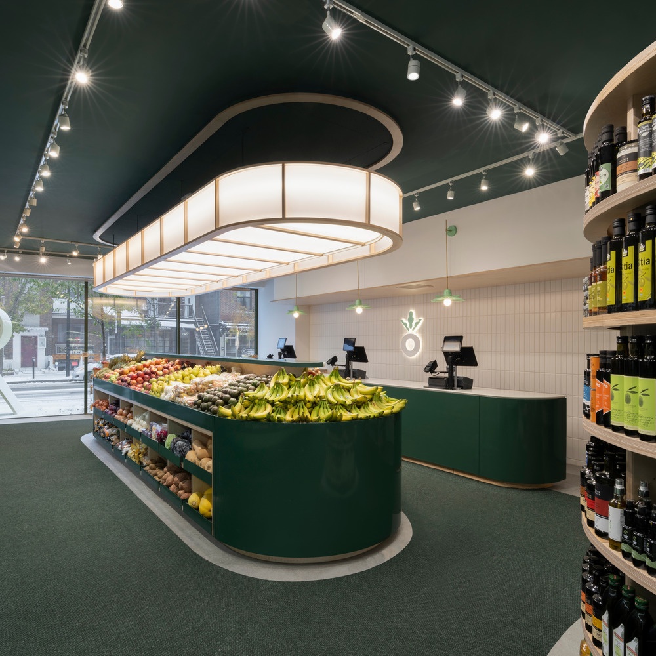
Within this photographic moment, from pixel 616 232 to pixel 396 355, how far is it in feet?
24.2

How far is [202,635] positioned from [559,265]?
202 inches

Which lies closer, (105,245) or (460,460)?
(460,460)

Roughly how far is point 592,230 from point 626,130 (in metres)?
0.40

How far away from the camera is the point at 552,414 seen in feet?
18.0

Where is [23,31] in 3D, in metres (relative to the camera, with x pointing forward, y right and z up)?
(2.85, -1.86, 1.81)

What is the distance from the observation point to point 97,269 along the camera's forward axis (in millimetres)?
7582

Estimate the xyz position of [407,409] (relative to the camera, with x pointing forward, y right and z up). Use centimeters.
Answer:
(660, 113, -116)

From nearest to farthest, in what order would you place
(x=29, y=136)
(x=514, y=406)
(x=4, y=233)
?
(x=29, y=136) → (x=514, y=406) → (x=4, y=233)

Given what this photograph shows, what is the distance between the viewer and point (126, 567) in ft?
11.4

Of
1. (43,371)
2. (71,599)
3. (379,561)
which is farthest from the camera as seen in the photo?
(43,371)

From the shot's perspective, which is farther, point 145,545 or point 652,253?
point 145,545

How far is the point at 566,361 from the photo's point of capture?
6.43 m

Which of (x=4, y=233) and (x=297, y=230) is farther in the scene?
(x=4, y=233)

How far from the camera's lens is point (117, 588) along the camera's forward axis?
3.17 meters

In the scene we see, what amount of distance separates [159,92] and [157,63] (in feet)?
1.35

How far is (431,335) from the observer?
823 centimetres

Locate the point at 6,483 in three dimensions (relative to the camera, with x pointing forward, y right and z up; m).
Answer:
(5.57, -3.84, -1.85)

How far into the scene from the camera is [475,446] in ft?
19.0

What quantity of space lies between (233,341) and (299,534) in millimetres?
9196

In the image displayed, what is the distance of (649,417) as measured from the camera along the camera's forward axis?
4.62 feet

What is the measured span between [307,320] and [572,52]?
28.9ft

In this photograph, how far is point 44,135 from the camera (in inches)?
172
